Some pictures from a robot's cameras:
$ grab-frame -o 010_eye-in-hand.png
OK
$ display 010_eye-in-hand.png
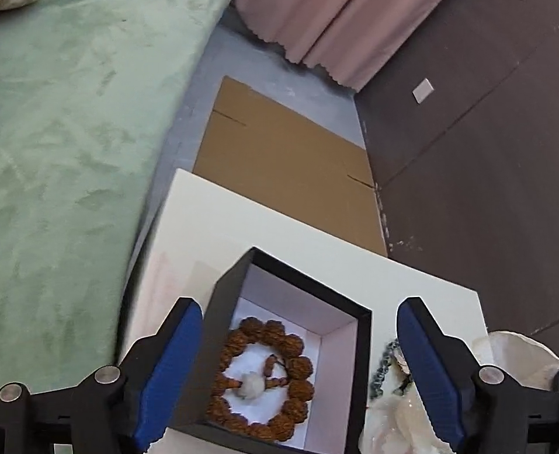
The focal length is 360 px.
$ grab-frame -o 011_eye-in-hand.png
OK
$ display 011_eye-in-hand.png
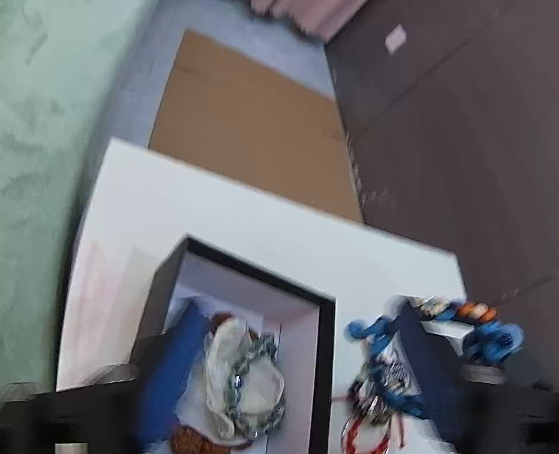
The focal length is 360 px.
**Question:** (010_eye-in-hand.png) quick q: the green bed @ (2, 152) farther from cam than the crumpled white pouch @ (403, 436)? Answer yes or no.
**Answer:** no

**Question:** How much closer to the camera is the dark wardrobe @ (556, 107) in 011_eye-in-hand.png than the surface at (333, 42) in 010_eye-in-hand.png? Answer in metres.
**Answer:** 0.815 m

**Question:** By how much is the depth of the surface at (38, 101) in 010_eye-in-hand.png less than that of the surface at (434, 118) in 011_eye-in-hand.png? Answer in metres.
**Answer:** 0.700 m

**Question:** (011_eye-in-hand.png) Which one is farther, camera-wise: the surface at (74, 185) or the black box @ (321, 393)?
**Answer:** the surface at (74, 185)

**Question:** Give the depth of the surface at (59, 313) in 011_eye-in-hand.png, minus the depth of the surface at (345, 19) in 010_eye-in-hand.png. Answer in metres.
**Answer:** -1.128 m

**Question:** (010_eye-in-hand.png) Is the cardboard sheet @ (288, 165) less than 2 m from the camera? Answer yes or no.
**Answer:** yes

